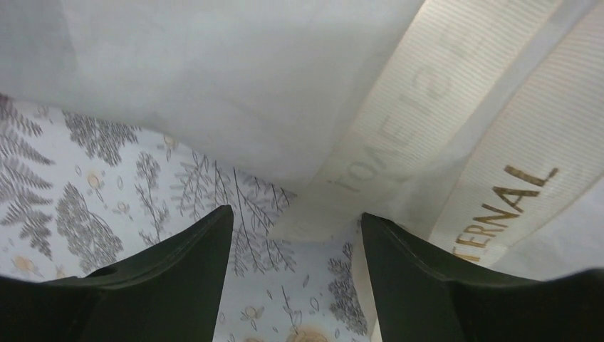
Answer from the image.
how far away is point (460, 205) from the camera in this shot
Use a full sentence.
The range from the camera to point (460, 205) is 12.6 centimeters.

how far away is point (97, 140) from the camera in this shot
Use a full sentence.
The range from the camera to point (97, 140) is 19.2 centimeters.

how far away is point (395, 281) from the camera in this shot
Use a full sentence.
The range from the camera to point (395, 281) is 9.8 centimeters.

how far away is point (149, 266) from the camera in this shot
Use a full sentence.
The range from the camera to point (149, 266) is 7.7 centimeters.

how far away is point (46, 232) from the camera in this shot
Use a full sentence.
The range from the camera to point (46, 232) is 22.9 centimeters.

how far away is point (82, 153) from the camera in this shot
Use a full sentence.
The range from the camera to point (82, 153) is 19.9 centimeters.

